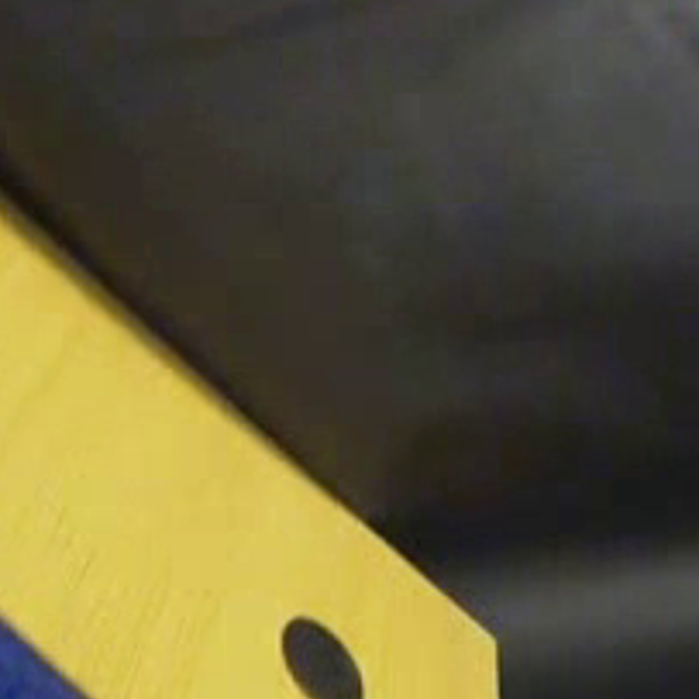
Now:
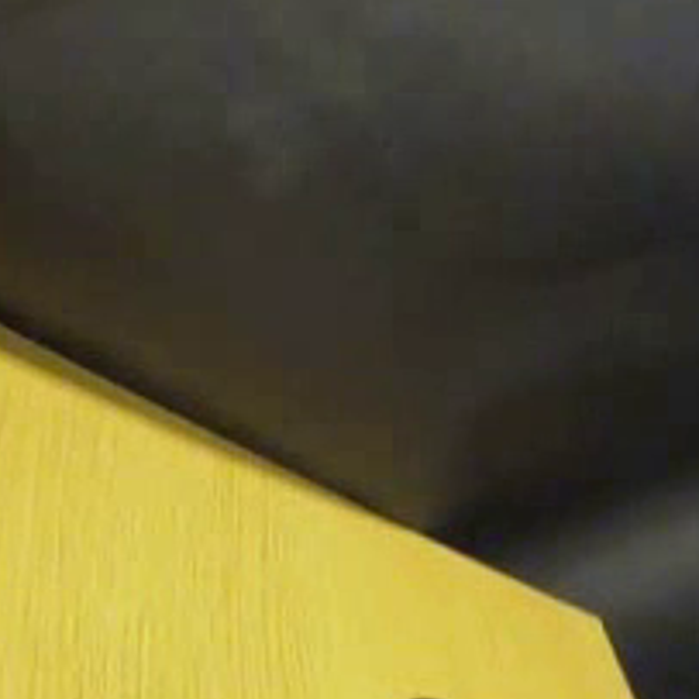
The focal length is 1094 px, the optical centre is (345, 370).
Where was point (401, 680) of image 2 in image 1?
[302, 609]
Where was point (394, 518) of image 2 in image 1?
[347, 505]
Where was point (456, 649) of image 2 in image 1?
[344, 606]
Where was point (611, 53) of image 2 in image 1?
[566, 176]
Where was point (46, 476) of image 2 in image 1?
[79, 387]
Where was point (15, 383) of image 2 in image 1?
[80, 323]
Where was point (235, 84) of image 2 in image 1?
[290, 146]
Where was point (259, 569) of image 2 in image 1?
[210, 497]
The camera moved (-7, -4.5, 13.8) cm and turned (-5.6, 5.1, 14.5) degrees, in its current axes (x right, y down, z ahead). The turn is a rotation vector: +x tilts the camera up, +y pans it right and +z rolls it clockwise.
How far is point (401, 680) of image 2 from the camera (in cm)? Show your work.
Match in image 1: (302, 609)
Lens distortion: too large to triangulate
Depth ≈ 40.8 cm
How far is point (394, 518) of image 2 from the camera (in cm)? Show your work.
Match in image 1: (347, 505)
Lens distortion: too large to triangulate
Depth ≈ 51.6 cm
